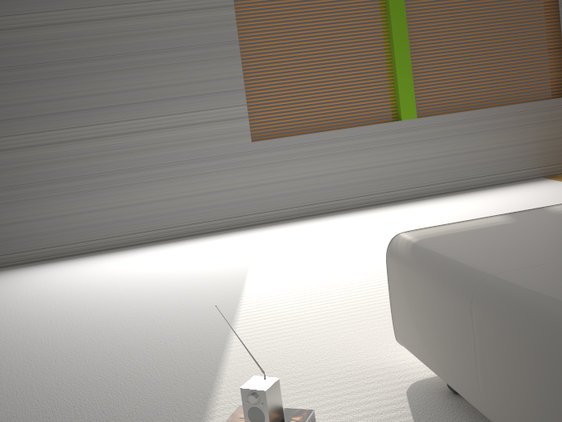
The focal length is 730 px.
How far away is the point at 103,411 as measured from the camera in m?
2.81

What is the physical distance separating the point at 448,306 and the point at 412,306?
31 centimetres

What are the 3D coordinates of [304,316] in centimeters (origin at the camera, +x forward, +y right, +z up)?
(358, 11, -50)

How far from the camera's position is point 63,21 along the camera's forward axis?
208 inches

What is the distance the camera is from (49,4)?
525 centimetres

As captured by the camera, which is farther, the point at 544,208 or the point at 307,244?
the point at 307,244

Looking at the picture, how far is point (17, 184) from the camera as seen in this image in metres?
5.40

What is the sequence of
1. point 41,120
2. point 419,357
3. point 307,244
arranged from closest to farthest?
1. point 419,357
2. point 307,244
3. point 41,120

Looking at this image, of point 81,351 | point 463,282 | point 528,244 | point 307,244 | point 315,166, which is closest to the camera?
point 463,282

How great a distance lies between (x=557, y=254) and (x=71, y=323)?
2605 mm

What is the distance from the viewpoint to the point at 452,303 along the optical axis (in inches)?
89.1

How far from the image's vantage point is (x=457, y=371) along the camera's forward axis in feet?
7.60

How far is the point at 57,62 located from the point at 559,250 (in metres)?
4.12

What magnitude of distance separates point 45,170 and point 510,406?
167 inches

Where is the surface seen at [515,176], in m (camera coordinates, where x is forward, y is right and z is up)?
(6.32, 2.01, 0.30)

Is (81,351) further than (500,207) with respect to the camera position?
No

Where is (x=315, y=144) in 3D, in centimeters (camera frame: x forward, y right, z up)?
(587, 27, 54)

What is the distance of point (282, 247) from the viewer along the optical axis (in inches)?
198

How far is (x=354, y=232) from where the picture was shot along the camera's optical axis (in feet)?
17.1

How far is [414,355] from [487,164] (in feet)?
12.8

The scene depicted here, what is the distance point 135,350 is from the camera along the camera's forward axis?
3.41 m

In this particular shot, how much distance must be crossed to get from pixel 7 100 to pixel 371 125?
283 centimetres

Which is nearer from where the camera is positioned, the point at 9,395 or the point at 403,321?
the point at 403,321
